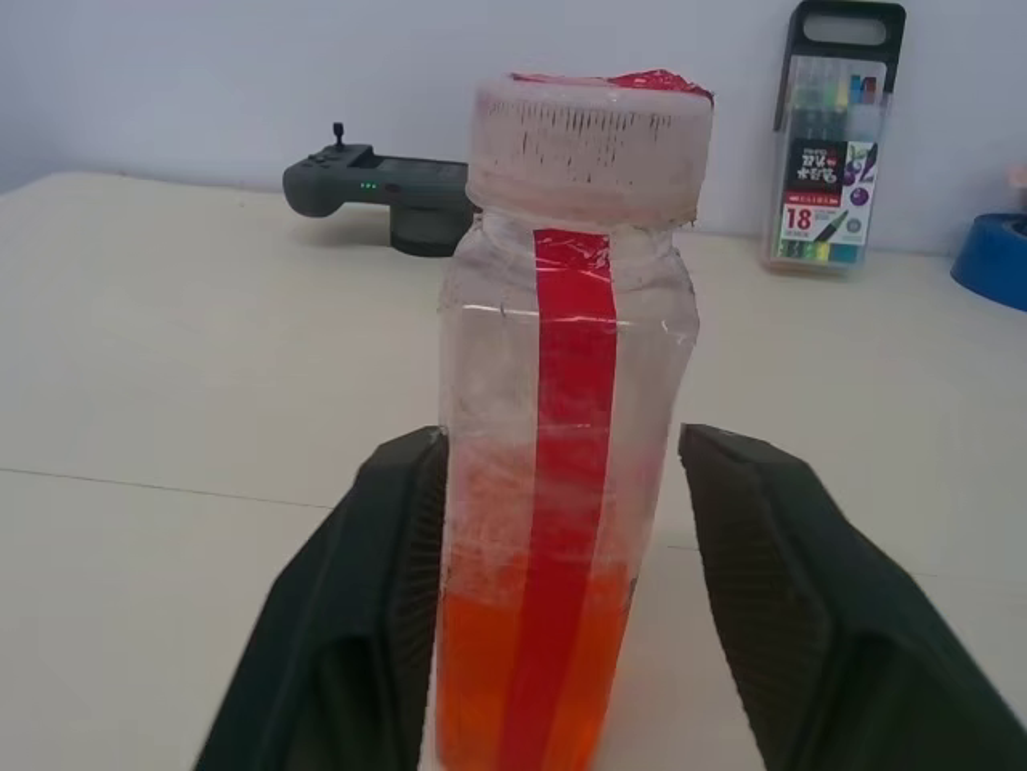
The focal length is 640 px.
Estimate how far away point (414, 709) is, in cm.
7.3
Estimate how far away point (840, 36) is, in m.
0.461
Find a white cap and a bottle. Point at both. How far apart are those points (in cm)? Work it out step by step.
White cap: pixel (604, 151), depth ≈ 8.3 cm
Bottle: pixel (572, 320), depth ≈ 8.9 cm
Offset across the image ≈ 2.2 cm
Depth offset = 8.9 - 8.3 = 0.6 cm
Distance = √(offset across the image² + depth offset²) = √(2.2² + 0.6²) = 2.3 cm
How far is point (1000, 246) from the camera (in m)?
0.461
